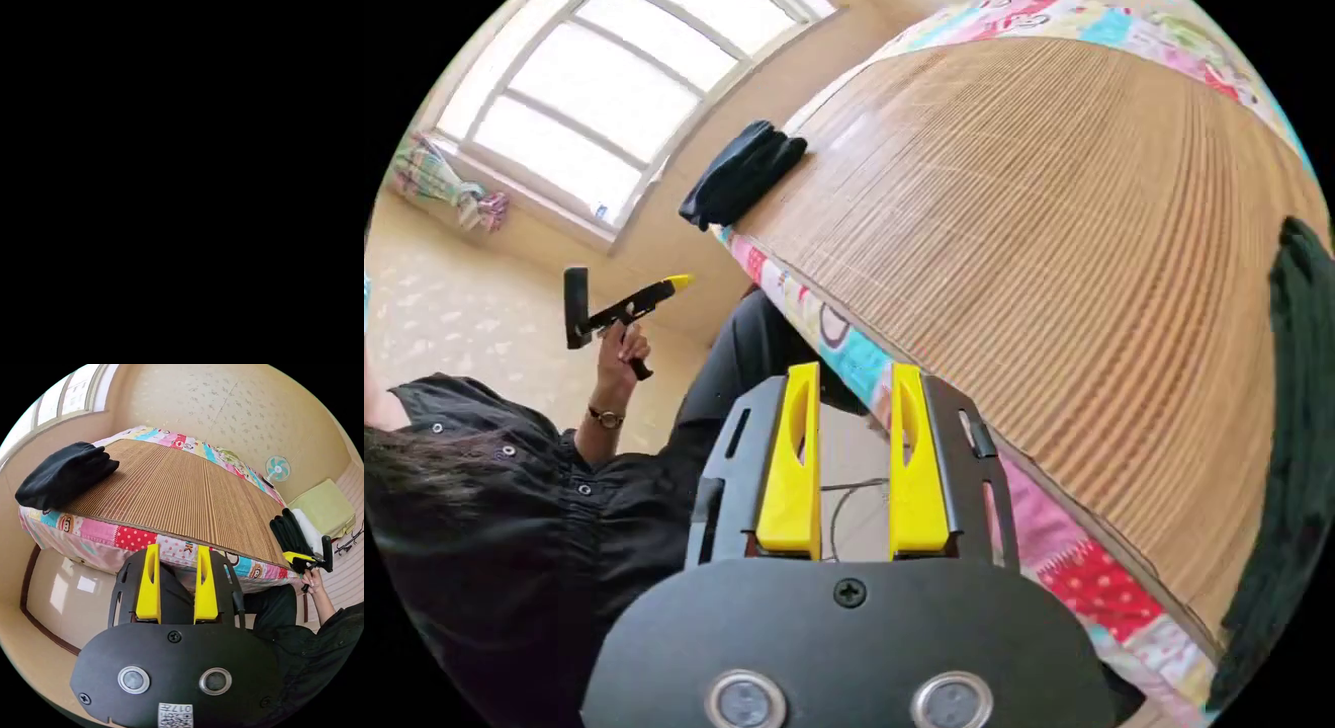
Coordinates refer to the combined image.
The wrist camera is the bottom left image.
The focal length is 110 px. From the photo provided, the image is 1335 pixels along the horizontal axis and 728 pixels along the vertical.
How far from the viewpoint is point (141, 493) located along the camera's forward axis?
39.0 centimetres

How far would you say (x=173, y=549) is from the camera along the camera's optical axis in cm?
33.3

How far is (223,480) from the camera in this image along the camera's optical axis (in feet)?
2.27

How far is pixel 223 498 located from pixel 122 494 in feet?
1.62

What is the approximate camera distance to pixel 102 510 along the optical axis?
30.9cm

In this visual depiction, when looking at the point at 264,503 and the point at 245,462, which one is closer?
the point at 264,503

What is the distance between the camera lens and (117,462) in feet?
1.26

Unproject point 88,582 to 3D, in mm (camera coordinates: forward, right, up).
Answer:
(723, -763, -296)

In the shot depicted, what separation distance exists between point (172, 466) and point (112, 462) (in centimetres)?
33.7

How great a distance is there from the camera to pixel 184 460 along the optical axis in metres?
0.67

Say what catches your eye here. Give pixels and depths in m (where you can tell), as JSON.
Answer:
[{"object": "patchwork bedding", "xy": [118, 536], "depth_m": 0.298}, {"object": "black long sleeve", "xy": [65, 474]}, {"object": "bamboo mat", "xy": [178, 496], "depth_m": 0.442}, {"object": "fan", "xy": [278, 468]}]

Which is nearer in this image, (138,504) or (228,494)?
(138,504)

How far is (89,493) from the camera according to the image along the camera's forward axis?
1.068 ft

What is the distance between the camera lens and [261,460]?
48.78 inches

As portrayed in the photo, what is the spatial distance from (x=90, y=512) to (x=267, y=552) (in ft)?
2.48

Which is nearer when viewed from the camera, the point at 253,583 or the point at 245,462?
the point at 253,583

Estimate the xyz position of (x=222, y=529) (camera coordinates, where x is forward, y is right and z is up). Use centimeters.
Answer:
(42.9, 15.8, 6.6)

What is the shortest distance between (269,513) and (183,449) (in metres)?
0.90
